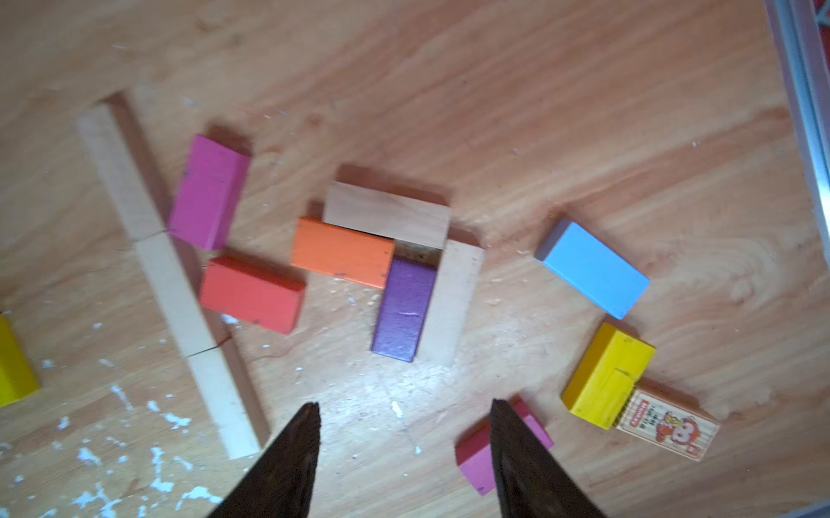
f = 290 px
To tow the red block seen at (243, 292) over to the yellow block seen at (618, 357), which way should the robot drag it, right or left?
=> Right
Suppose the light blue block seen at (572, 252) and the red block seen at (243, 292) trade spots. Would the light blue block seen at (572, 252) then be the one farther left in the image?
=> Yes
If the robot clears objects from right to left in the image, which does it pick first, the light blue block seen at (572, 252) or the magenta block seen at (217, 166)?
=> The light blue block
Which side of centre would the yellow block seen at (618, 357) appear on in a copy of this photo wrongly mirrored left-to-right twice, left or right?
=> Right
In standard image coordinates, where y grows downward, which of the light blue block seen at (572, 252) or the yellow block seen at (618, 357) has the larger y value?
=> The yellow block
